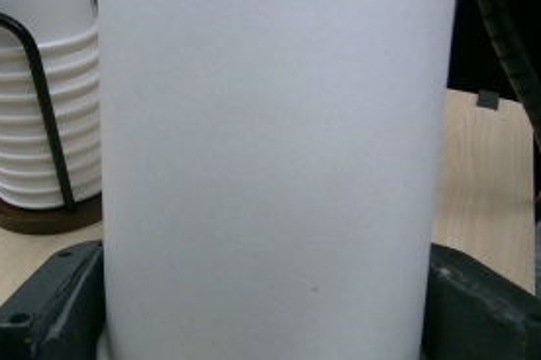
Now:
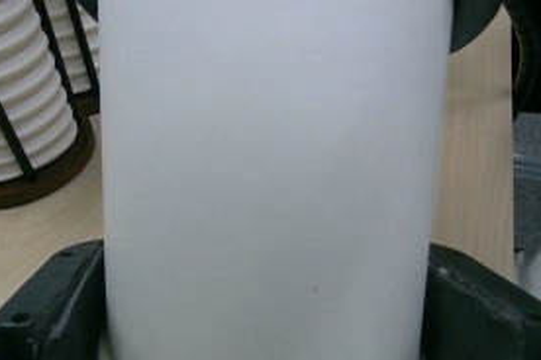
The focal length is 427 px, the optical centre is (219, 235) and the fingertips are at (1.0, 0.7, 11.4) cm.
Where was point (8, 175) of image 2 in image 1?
[50, 203]
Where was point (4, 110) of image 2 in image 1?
[61, 143]
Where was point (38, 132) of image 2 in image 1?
[87, 167]
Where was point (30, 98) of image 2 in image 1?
[87, 136]
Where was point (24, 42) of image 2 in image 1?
[91, 85]
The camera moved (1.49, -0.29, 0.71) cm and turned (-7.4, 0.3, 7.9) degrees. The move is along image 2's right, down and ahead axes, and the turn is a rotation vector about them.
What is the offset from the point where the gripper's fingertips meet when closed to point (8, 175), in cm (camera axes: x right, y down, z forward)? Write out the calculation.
In image 1: (50, 203)
Lens distortion: small
Corrected for the turn = (50, 203) rotated by (7.4, -0.3, -7.9) degrees = (38, 171)
Parallax in x = 38 - 8 = 30 px
Pixels from centre = 38 - 219 = -181 px
Depth = (focal length * move right - pixels from centre * move ahead) / parallax = (427 * 1.49 - (-181) * 0.71) / 30 = (636.23 - (-128.51)) / 30 = 764.74 / 30 = 25.5 cm
Right of the camera ≈ -12.7 cm
Down from the camera ≈ -3.7 cm
From the fingertips = (right, down, depth) - fingertips = (-12.7, -3.7, 25.5) - (1.0, 0.7, 11.4) = (-13.7, -4.4, 14.1) cm
Would the fingertips close on that exact spot? no
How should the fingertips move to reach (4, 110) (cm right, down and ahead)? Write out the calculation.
In image 1: (61, 143)
Lens distortion: small
Corrected for the turn = (61, 143) rotated by (7.4, -0.3, -7.9) degrees = (38, 107)
Parallax in x = 38 - 4 = 34 px
Pixels from centre = 38 - 219 = -181 px
Depth = (focal length * move right - pixels from centre * move ahead) / parallax = (427 * 1.49 - (-181) * 0.71) / 34 = (636.23 - (-128.51)) / 34 = 764.74 / 34 = 22.5 cm
Right of the camera = (x - centre x) * depth / focal length = (4 - 219) * 22.5 / 427 = -11.3 cm
Down from the camera = (y - centre y) * depth / focal length = (110 - 235) * 22.5 / 427 = -6.6 cm
From the fingertips = (right, down, depth) - fingertips = (-11.3, -6.6, 22.5) - (1.0, 0.7, 11.4) = (-12.3, -7.3, 11.1) cm
Would the fingertips close on that exact spot? no
